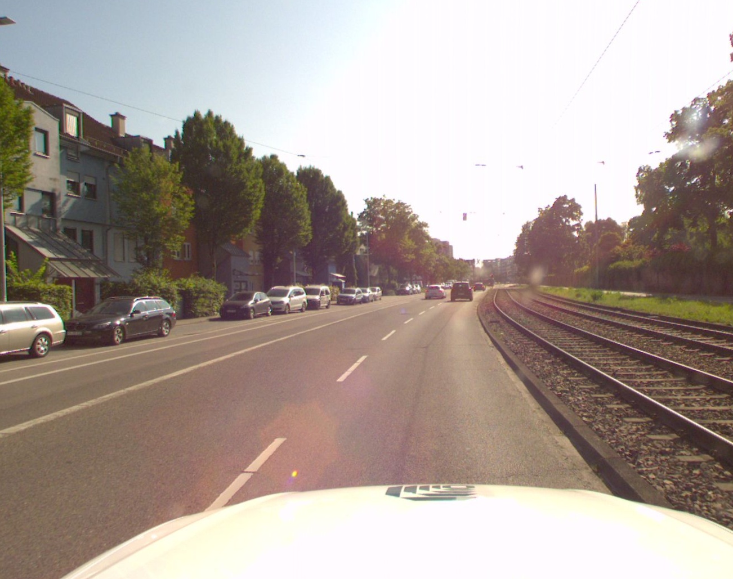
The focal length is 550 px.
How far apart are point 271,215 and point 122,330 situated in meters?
26.0

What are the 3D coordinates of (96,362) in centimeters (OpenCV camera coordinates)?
(-605, 163, 1323)

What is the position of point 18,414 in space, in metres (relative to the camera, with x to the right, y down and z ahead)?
(-4.26, 1.53, 7.32)

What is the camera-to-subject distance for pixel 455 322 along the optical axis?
20338 millimetres

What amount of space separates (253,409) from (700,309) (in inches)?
653

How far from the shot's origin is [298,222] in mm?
45358

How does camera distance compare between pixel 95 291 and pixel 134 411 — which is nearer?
pixel 134 411

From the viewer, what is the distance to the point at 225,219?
3476 cm

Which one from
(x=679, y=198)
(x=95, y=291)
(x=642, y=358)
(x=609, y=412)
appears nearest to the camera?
(x=609, y=412)

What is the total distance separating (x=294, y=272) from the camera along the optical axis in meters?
51.9

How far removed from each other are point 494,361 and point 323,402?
431cm

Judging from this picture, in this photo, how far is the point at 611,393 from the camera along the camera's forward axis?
6930 millimetres

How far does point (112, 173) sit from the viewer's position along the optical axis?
29114 millimetres

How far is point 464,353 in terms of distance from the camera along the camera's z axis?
11522 millimetres

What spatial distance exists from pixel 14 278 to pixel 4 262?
2.22ft

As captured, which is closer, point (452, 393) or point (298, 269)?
point (452, 393)

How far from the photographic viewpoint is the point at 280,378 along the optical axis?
29.8 feet

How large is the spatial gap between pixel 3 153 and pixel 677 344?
69.0 feet

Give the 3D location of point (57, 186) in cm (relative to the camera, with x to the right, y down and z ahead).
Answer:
(-1387, -467, 2647)

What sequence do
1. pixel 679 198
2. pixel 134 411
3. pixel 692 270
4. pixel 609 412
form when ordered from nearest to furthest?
1. pixel 609 412
2. pixel 134 411
3. pixel 692 270
4. pixel 679 198

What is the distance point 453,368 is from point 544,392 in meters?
2.72

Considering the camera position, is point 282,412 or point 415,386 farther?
point 415,386

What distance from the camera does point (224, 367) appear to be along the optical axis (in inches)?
415
